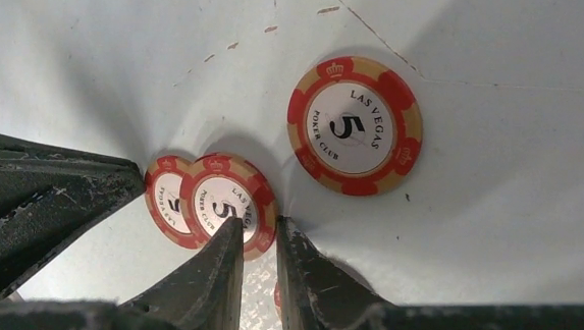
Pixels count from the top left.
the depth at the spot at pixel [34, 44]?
19.5 cm
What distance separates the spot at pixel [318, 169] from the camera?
13.3 cm
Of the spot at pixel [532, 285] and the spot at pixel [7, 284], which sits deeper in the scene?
the spot at pixel [7, 284]
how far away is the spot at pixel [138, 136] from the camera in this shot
17.7 cm
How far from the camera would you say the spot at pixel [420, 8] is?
10.7 cm
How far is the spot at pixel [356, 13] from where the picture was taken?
11.5 cm
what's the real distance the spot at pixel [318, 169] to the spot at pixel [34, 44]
15.3 cm
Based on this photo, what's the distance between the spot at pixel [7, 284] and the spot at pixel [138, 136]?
7.4 cm
